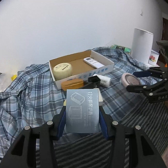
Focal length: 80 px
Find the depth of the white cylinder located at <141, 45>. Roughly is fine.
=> 320 mm
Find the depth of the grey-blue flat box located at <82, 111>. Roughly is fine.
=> 98 mm
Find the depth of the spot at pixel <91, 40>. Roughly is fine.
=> 498 mm
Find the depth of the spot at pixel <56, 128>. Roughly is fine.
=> 68 mm
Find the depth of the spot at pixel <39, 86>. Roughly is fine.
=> 274 mm
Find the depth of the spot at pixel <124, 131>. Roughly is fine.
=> 59 mm
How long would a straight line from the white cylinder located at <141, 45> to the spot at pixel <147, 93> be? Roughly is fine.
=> 369 mm
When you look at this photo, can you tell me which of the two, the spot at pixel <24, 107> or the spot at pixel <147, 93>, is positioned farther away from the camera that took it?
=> the spot at pixel <24, 107>
